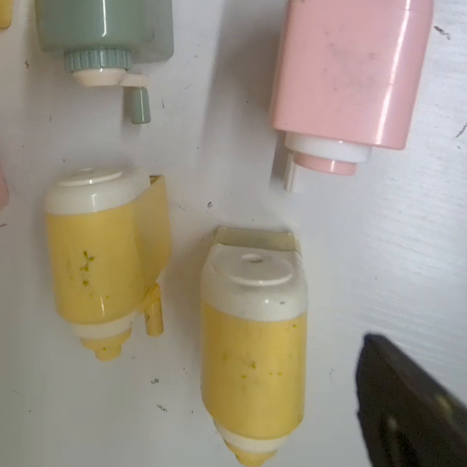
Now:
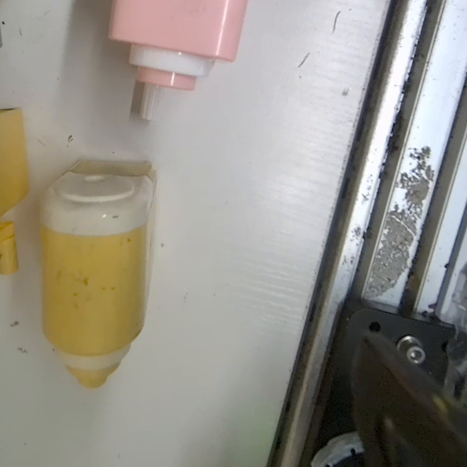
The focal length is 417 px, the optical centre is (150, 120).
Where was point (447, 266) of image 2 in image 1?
out of view
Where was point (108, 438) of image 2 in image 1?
out of view
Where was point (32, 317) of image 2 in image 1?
[172, 376]
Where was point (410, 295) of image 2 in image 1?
out of view
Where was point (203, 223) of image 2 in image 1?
[350, 297]
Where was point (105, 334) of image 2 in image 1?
[272, 419]
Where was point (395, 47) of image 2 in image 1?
out of view
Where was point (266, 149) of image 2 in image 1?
[420, 223]
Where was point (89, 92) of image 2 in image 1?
[229, 161]
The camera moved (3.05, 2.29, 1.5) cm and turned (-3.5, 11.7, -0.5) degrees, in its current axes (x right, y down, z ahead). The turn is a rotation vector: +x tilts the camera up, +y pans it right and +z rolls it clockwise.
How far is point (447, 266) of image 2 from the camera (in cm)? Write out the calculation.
In image 1: out of view, so can't triangulate
Depth ≈ 23.4 cm
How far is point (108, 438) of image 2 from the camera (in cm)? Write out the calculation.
In image 1: out of view, so can't triangulate
Depth ≈ 26.1 cm
